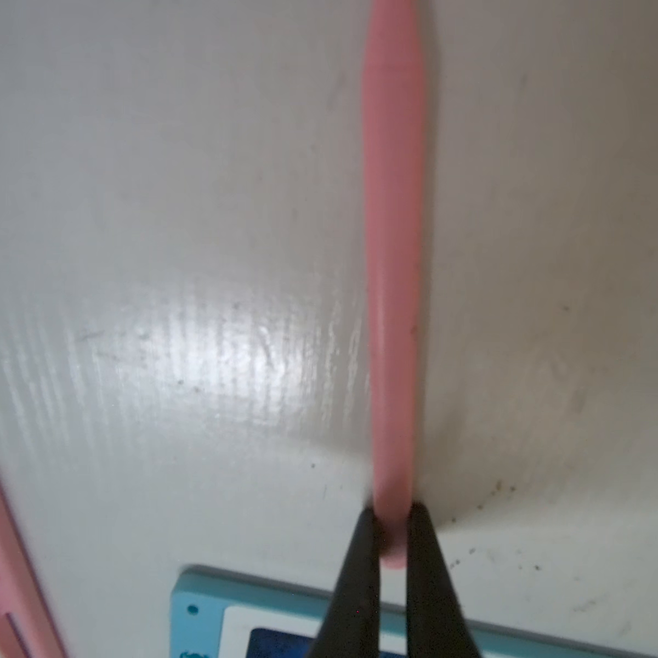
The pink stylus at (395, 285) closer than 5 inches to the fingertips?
yes
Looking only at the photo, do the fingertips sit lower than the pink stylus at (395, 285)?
yes
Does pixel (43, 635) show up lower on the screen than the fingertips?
yes
